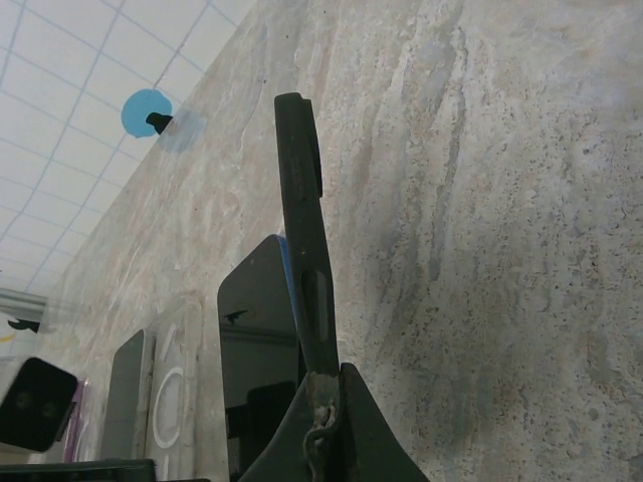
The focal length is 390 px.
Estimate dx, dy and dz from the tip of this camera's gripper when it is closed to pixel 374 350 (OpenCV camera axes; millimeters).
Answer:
(19, 13, 76)

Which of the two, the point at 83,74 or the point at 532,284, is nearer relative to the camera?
the point at 532,284

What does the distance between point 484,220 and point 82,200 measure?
0.709 meters

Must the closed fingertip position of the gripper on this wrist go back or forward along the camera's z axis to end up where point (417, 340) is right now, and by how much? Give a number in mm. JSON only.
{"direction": "forward", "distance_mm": 62}

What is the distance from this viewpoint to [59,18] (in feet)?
1.497

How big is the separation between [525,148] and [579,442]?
0.333ft

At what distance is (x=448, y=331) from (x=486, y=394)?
26mm

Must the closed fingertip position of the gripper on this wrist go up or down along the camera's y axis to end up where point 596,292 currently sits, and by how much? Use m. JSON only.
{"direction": "up", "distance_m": 0.019}

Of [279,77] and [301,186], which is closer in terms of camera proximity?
[301,186]

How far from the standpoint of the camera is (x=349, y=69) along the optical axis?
0.854 ft

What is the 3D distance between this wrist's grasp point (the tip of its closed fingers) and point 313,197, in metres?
0.048

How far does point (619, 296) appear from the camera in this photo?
0.374ft

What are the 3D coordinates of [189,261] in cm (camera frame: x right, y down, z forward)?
(-11.9, 1.8, 34.5)

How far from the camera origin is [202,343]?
28.1cm

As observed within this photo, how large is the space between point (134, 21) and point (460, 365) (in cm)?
53.4

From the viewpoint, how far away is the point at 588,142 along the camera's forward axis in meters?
0.135

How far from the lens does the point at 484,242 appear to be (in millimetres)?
150

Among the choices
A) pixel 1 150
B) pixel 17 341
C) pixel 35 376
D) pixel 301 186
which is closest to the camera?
pixel 301 186

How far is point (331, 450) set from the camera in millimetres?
68

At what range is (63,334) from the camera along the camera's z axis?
60.9cm

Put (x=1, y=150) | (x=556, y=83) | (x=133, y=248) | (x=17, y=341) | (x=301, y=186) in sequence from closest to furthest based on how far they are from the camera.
(x=301, y=186) < (x=556, y=83) < (x=133, y=248) < (x=1, y=150) < (x=17, y=341)

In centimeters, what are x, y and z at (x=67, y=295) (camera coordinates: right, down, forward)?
(-45.2, 9.5, 68.3)

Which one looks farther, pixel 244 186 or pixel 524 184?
pixel 244 186

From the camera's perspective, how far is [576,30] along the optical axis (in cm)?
15.1

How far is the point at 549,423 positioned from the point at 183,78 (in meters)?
0.568

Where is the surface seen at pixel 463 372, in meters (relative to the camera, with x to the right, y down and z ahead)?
(0.049, 0.047, 0.140)
